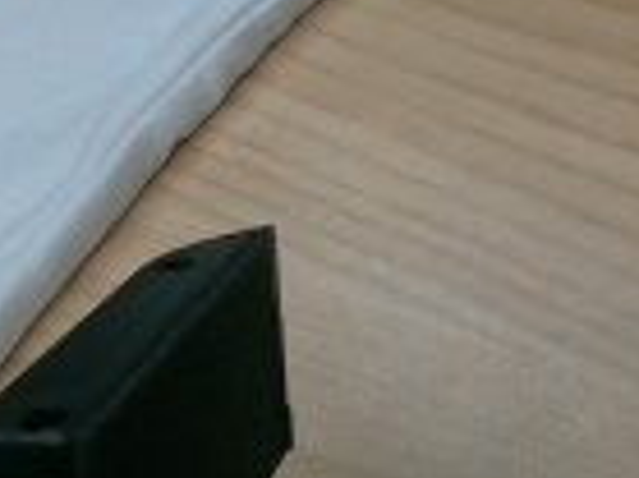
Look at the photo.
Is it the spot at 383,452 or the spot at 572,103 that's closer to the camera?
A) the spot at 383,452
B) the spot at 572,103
A
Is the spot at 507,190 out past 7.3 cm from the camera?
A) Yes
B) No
A
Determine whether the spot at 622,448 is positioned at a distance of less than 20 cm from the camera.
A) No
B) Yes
B
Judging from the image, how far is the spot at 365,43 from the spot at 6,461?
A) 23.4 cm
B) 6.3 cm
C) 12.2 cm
C
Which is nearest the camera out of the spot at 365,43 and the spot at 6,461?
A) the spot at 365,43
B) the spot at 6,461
B
